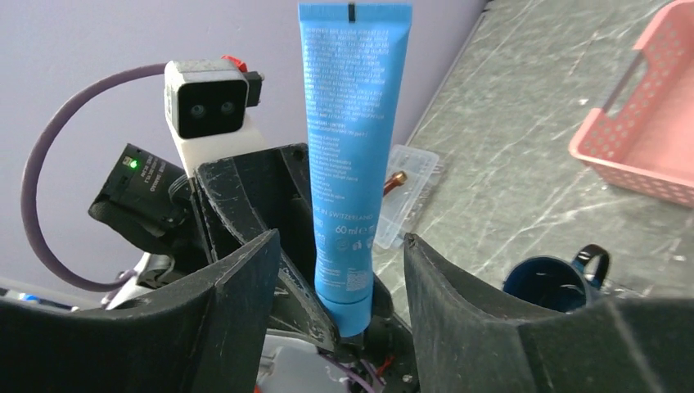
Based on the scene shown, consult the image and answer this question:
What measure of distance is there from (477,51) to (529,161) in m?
0.338

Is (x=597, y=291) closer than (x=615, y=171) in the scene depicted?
Yes

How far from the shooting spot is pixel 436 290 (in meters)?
0.089

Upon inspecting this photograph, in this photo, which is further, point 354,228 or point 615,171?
point 615,171

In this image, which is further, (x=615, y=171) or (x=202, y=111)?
(x=615, y=171)

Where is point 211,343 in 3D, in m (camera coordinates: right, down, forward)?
(-0.032, 0.034, 0.080)

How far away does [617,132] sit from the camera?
0.429 m

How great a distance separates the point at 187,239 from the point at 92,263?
50.0 centimetres

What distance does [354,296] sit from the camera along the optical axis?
0.552 feet

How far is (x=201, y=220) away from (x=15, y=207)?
0.571 m

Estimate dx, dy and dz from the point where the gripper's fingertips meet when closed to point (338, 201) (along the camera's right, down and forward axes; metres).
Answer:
(-0.001, -0.016, 0.000)

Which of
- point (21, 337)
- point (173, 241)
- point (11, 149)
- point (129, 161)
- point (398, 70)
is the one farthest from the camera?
point (11, 149)

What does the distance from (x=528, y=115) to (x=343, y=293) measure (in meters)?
0.547

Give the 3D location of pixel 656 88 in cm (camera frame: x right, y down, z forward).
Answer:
(37.2, -13.0, 43.1)

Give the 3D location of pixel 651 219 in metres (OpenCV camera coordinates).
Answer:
(0.336, 0.028, 0.396)

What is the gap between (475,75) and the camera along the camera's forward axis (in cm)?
73.4

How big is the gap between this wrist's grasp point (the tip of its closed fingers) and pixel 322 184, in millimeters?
24

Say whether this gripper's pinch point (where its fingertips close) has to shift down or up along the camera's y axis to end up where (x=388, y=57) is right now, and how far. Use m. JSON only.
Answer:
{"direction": "up", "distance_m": 0.067}

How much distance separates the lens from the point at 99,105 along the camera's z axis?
58.2 cm

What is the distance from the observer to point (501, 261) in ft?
1.677

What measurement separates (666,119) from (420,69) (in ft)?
1.671

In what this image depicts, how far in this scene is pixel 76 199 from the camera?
1.995 ft

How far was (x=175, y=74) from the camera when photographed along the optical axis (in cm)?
19.8

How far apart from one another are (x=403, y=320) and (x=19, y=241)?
65.0cm

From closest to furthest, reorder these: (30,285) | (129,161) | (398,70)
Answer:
(398,70)
(129,161)
(30,285)

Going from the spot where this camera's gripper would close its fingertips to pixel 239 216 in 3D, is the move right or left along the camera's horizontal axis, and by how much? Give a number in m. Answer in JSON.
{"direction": "left", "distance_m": 0.057}

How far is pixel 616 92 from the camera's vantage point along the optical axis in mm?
408
